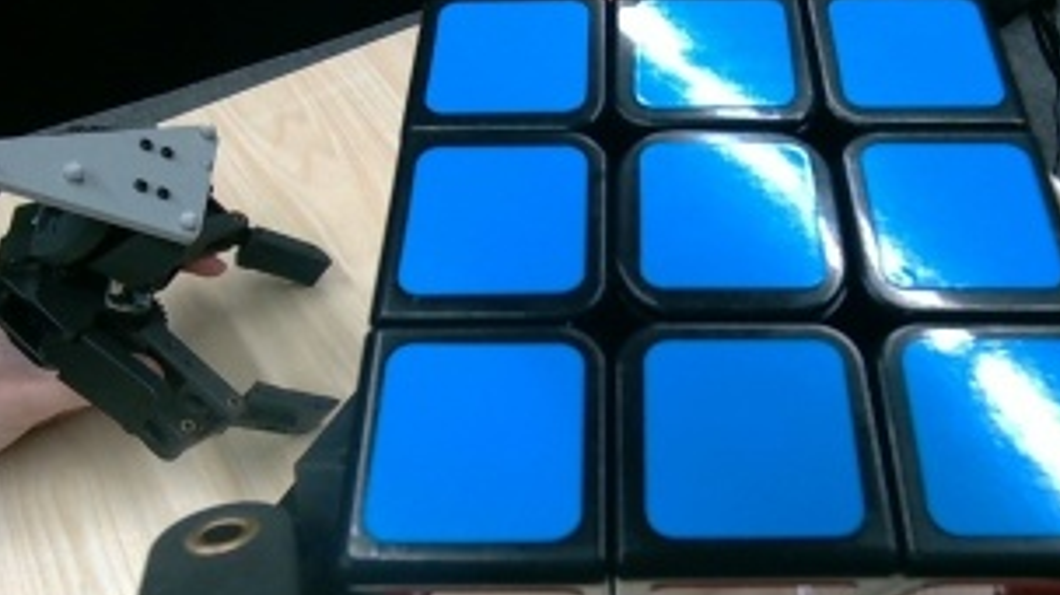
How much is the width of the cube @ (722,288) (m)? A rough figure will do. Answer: 0.02 meters
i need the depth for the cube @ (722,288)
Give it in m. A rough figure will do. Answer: 0.07 meters
